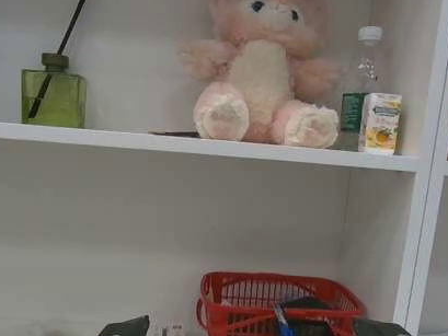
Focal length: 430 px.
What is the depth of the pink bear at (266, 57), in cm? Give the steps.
Physical size ~ 21.4 cm
Edge pixels: (181, 54), (323, 59)
Size in pixels = sqrt((323 - 181)**2 + (59 - 54)**2) = 142 px
Depth = focal length * physical size / size in pixels = 430 * 21.4 / 142 = 64.8 cm
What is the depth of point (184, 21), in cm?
70.2
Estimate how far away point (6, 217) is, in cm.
74.0
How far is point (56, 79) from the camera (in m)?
0.671
